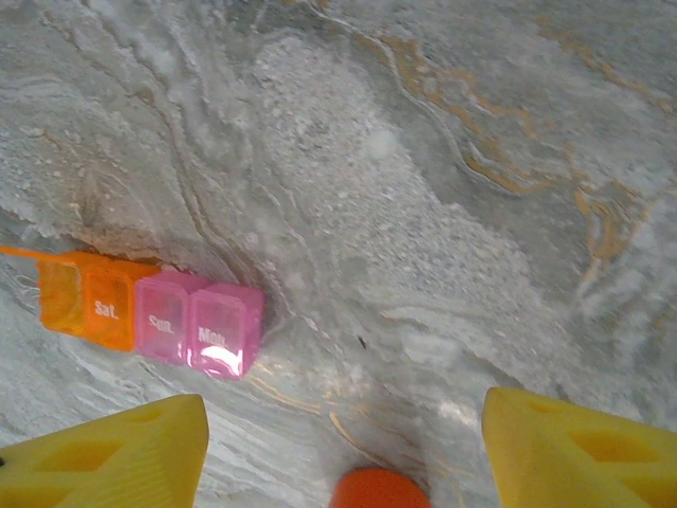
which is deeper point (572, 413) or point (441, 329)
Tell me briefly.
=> Farther: point (441, 329)
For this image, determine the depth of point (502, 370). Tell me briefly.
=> Close to 17.9cm.
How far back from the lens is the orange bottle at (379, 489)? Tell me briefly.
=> Estimated at 19.3cm.
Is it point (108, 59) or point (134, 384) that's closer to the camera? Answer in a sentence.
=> That would be point (108, 59).
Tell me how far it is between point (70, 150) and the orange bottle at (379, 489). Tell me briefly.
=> Looks like 22.6cm.
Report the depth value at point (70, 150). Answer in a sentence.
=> It's 20.8cm away.
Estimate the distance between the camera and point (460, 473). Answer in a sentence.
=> Point (460, 473) sits about 19.5cm away.
